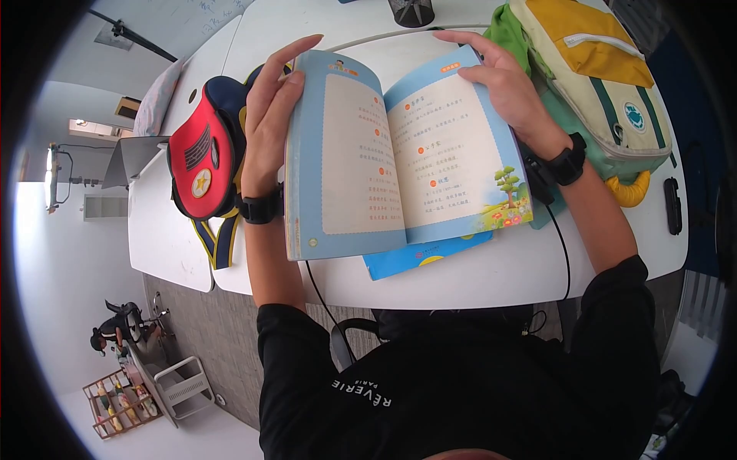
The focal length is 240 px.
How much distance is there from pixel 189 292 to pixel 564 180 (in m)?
2.86

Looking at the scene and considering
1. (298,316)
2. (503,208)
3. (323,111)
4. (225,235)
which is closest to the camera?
(323,111)

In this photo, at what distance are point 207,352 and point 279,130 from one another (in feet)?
9.29

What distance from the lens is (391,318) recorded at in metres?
0.53

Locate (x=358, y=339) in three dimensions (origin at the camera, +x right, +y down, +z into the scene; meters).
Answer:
(-0.100, 0.615, 1.211)

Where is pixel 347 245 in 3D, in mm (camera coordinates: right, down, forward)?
(-26, 15, 210)

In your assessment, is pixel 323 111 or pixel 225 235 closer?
pixel 323 111

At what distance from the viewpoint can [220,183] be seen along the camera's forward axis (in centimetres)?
35.3

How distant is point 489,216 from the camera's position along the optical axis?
0.751ft

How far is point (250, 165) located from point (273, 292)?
7.36 inches

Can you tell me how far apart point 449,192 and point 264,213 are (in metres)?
0.21

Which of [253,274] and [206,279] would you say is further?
[206,279]

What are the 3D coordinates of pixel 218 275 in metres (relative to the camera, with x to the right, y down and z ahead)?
(-0.394, 0.116, 0.481)

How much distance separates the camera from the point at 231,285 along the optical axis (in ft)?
1.53

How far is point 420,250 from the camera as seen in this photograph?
12.17 inches

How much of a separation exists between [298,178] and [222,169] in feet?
0.89

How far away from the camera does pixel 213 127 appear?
32.6cm

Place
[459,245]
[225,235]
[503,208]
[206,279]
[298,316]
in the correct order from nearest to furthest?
[503,208]
[459,245]
[298,316]
[225,235]
[206,279]

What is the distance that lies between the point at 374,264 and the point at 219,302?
1.97 meters

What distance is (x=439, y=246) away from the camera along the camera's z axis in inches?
11.80

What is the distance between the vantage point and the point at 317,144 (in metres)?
0.19

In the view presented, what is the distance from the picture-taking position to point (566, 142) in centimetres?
15.9

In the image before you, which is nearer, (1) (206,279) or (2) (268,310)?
(2) (268,310)
